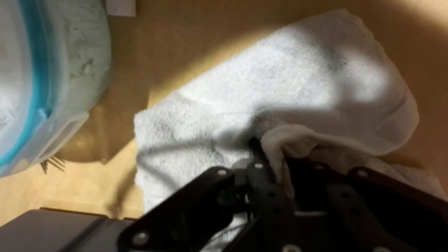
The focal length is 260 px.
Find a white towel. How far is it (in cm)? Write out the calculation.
Pixel: (280, 77)
Opposite edges: (135, 138), (399, 72)
Size in pixels = √((399 − 135)² + (138 − 72)²) = 272 px
Real size ≈ 17.4 cm
Depth = focal length × real size / size in pixels = 260 × 17.4 / 272 = 16.6 cm
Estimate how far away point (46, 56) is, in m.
0.12
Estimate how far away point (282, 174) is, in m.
0.15
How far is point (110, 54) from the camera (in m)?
0.18
